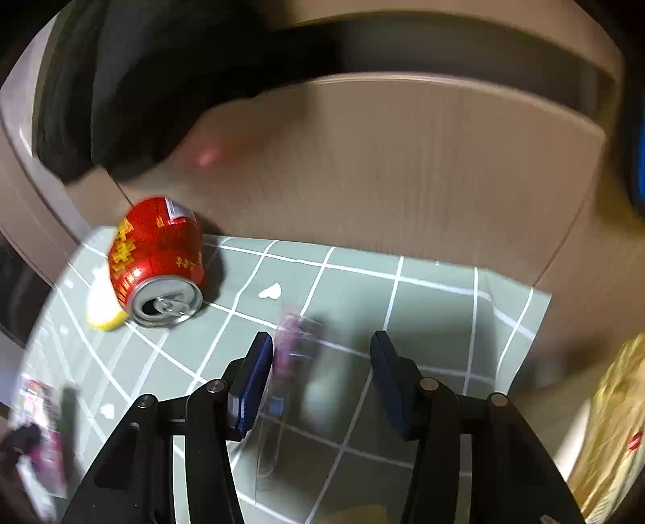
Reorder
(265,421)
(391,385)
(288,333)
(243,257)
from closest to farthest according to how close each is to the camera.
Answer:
1. (391,385)
2. (265,421)
3. (288,333)
4. (243,257)

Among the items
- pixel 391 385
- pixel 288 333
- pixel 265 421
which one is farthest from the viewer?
pixel 288 333

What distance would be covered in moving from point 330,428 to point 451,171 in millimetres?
135

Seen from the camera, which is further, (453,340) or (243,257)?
(243,257)

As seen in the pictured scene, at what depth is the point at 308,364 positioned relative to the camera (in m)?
0.12

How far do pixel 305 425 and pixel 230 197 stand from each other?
159 mm

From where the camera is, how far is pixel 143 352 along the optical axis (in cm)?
14.8

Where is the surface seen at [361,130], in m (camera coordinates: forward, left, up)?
(0.101, -0.019, 0.066)

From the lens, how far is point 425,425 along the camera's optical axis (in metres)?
0.06

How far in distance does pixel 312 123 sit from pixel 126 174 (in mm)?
212

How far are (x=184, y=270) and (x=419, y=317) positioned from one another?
0.14 metres

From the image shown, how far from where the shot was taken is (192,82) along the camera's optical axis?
0.263 feet

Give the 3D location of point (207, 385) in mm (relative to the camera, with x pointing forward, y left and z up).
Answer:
(76, 41, -41)

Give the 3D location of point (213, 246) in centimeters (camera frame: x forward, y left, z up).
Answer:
(19.8, 9.1, 2.3)

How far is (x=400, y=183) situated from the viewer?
0.12 meters

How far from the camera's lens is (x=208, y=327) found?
15.1cm

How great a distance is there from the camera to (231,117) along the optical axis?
11.4cm

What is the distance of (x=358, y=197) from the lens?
13.5cm

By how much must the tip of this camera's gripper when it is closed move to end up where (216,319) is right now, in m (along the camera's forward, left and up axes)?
(0.024, 0.070, 0.005)

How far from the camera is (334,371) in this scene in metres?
0.12

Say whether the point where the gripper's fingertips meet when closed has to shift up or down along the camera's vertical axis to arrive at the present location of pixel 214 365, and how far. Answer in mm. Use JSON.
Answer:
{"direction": "down", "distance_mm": 20}

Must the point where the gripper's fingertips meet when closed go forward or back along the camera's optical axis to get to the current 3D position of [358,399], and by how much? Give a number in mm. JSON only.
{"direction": "back", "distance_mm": 22}

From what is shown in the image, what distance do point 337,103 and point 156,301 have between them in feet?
0.49

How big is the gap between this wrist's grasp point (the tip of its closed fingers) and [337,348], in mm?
9

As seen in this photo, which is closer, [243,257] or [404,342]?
[404,342]

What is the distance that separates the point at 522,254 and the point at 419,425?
0.390 ft

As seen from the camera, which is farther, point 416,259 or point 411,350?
point 416,259
